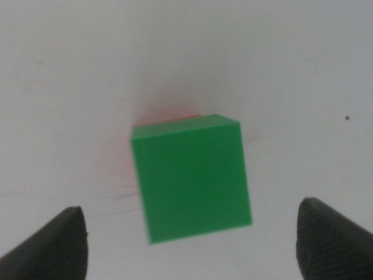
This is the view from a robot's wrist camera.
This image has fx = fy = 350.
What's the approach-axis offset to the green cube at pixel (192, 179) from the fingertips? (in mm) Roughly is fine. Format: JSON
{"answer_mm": 36}
